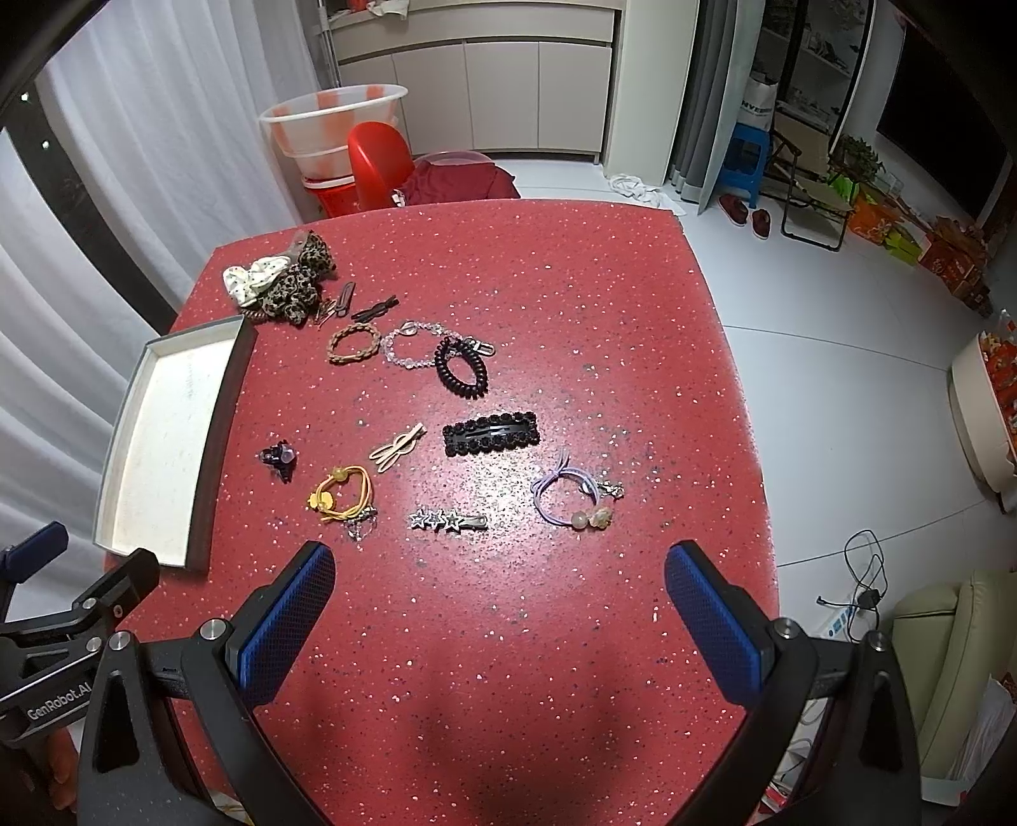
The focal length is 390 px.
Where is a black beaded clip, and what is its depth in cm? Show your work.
Position in the image: (503, 431)
Opposite edges: (444, 441), (536, 426)
Apparent span = √((536 - 444)² + (441 - 426)²) = 93 px
Actual span ≈ 7.9 cm
Distance = focal length · actual span / apparent span = 390 · 7.9 / 93 = 33.1 cm
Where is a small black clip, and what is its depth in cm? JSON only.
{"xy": [389, 302], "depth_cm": 40.0}
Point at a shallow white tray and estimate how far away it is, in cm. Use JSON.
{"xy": [167, 448], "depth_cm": 34.2}
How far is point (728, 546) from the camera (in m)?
0.285
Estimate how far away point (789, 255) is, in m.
1.237
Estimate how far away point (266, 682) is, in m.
0.064
